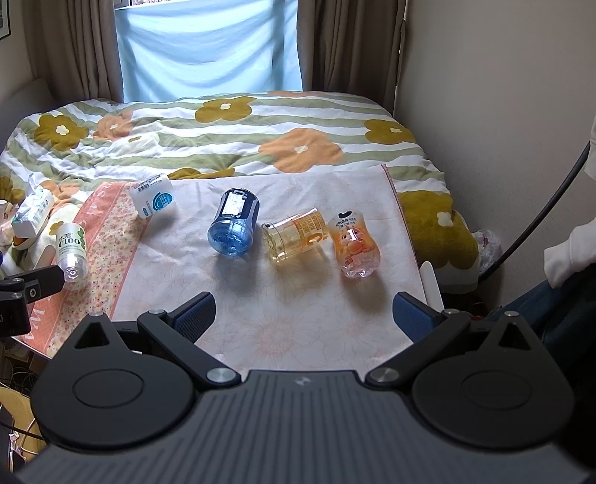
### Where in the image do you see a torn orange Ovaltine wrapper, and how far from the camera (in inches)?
This image doesn't seem to have a torn orange Ovaltine wrapper in it.

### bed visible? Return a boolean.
true

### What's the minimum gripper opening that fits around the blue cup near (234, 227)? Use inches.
about 2.3in

